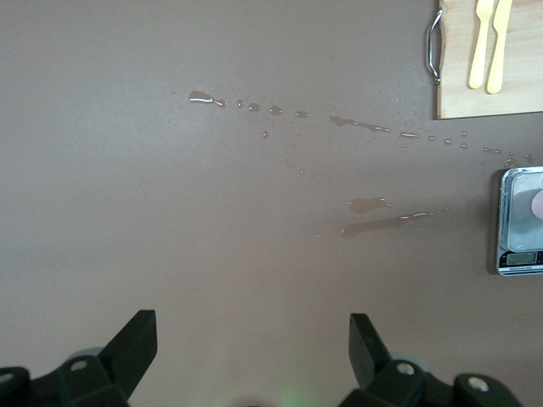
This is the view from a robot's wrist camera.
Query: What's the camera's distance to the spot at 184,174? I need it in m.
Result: 0.596 meters.
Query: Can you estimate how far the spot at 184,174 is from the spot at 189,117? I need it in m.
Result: 0.101 meters.
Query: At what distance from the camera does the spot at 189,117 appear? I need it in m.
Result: 0.576 meters.
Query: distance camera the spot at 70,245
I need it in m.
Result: 0.623 meters.
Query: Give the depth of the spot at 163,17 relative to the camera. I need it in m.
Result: 0.542 meters.
